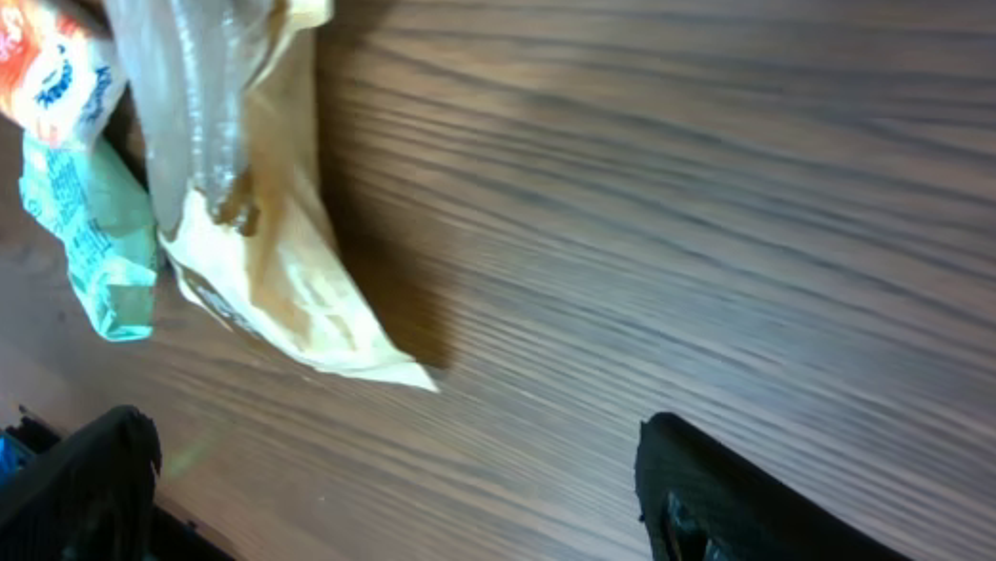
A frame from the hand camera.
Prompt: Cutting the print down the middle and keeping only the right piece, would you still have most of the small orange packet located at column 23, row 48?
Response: no

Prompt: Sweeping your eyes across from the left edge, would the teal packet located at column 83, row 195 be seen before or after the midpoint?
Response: before

